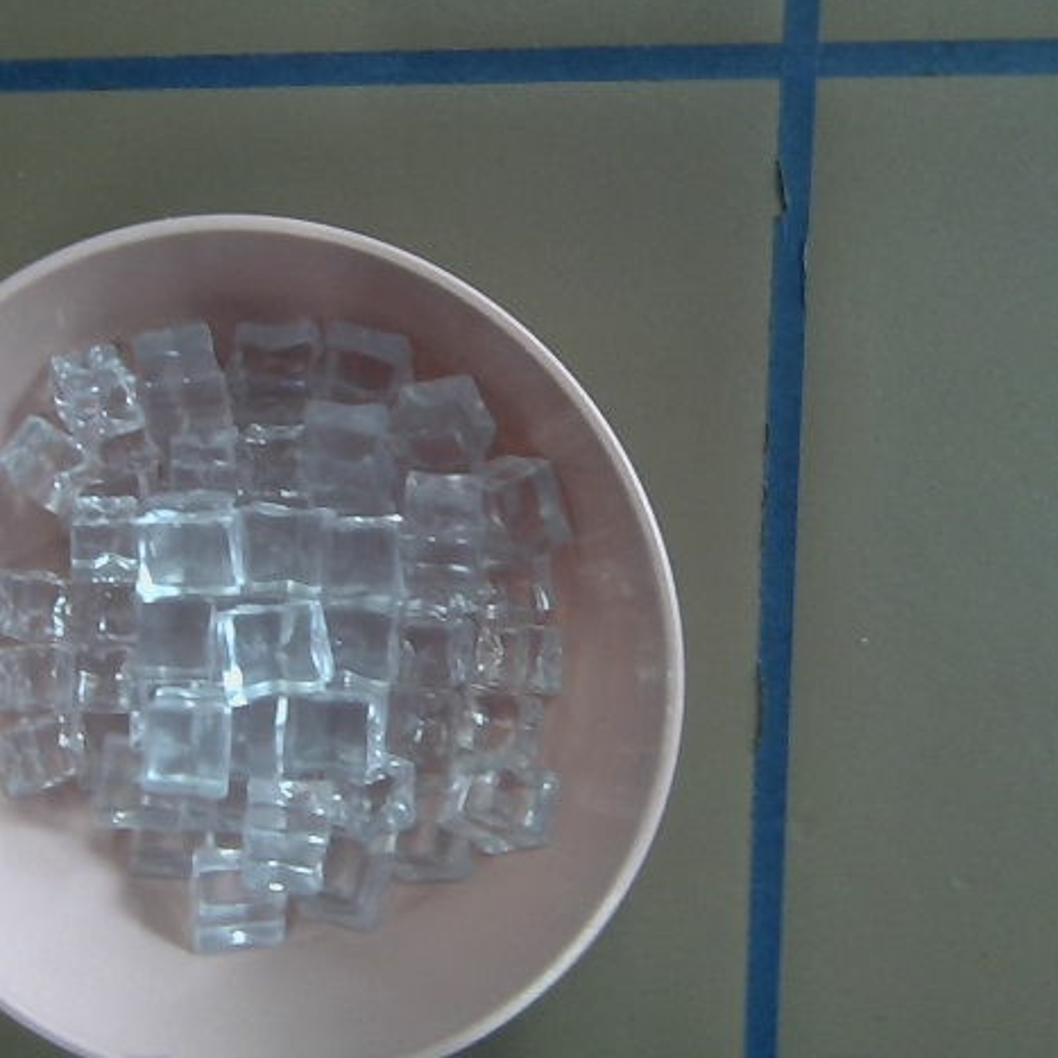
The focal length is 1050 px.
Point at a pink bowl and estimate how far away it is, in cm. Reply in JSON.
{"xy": [14, 889], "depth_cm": 27.9}
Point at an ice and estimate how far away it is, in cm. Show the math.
Location: (28, 599)
Endpoints: (25, 639), (31, 571)
Apparent size = sqrt((31 - 25)^2 + (639 - 571)^2) = 68 px
Physical size ≈ 1.9 cm
Depth = focal length * physical size / apparent size = 1050 * 1.9 / 68 = 29.3 cm
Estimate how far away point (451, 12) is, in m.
0.32
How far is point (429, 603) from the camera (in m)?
0.28
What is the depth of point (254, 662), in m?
0.28
